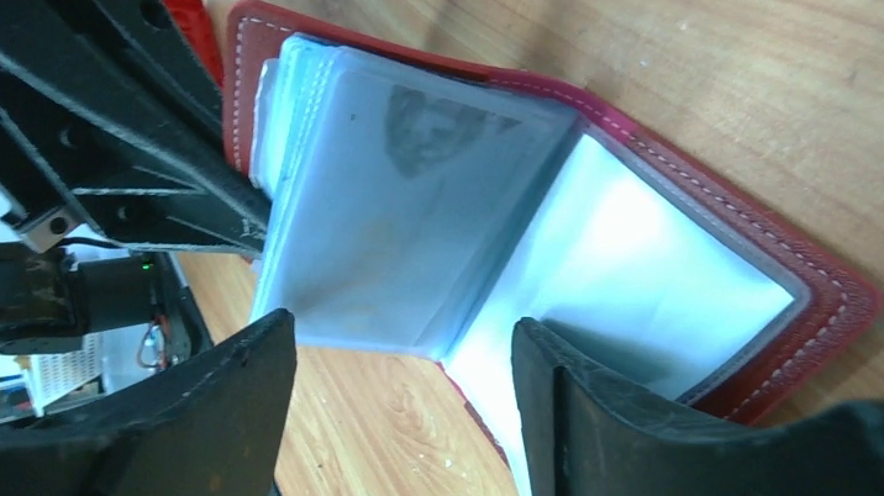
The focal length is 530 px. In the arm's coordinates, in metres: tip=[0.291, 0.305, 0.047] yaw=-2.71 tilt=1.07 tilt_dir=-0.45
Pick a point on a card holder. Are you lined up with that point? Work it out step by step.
Card holder: at (827, 311)
Going straight down, the gripper lands at: (425, 317)
Error right in the picture ≈ 0.092 m
Error up in the picture ≈ 0.015 m
Picture right, in the arm's axes = (cos(yaw), sin(yaw)) = (cos(-2.71), sin(-2.71)) = (-0.908, -0.418)
Picture up, in the arm's axes = (-sin(yaw), cos(yaw)) = (0.418, -0.908)
Move = error right × picture right + error up × picture up = 0.092 × (-0.908, -0.418) + 0.015 × (0.418, -0.908) = (-0.077, -0.052) m
New position = tip + move = (0.291, 0.305) + (-0.077, -0.052) = (0.214, 0.253) m
Distance to move = √((-0.077)² + (-0.052)²) = 0.093 m
Lined up (within 0.02 m)? 0.093 ≥ 0.02, so no
